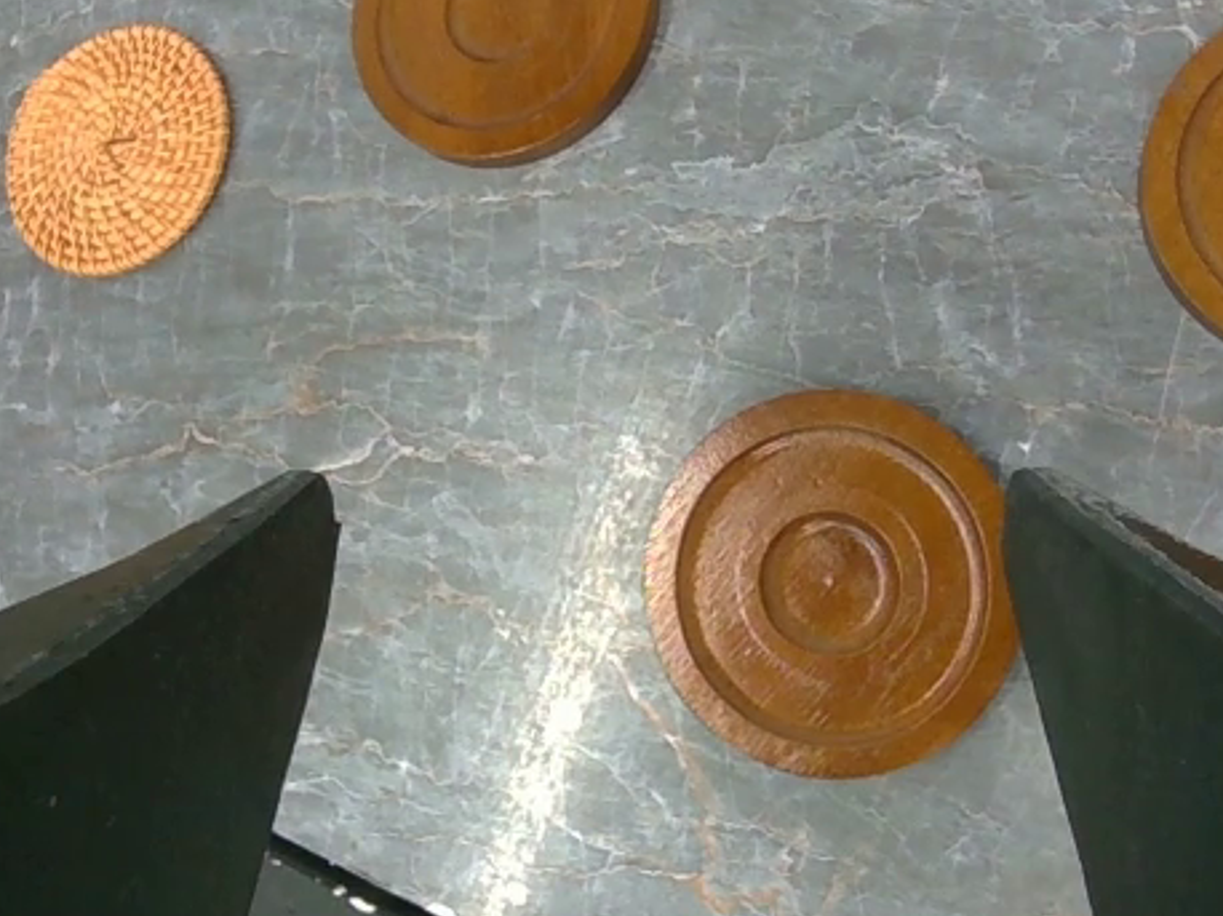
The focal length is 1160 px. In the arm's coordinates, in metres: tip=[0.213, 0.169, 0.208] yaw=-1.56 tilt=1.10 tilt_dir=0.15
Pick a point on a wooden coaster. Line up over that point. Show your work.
Wooden coaster: pixel (834, 580)
Going straight down, the gripper lands at: (859, 548)
Error right in the picture: about -0.008 m
Error up in the picture: about -0.009 m
Picture right, in the arm's axes = (cos(yaw), sin(yaw)) = (cos(-1.56), sin(-1.56)) = (0.011, -1.000)
Picture up, in the arm's axes = (-sin(yaw), cos(yaw)) = (1.000, 0.011)
Move = error right * picture right + error up * picture up = -0.008 * (0.011, -1.000) + (-0.009) * (1.000, 0.011) = (-0.009, 0.008) m
Goal = tip + move = (0.213, 0.169) + (-0.009, 0.008) = (0.204, 0.177) m
Length of the move = sqrt((-0.009)^2 + 0.008^2) = 0.012 m
Lined up before the move (within 0.02 m)? 0.012 < 0.02, so yes
